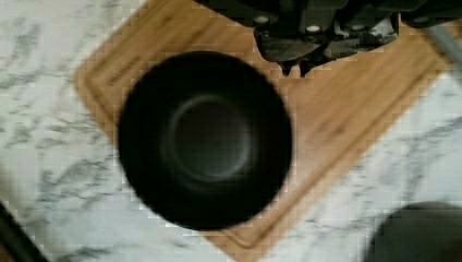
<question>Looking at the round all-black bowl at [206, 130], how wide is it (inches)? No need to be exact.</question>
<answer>7</answer>
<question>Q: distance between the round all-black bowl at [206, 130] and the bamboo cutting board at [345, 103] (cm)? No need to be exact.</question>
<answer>16</answer>
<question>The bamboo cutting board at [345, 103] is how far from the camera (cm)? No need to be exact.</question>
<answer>38</answer>
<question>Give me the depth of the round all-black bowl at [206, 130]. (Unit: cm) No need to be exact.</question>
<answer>38</answer>
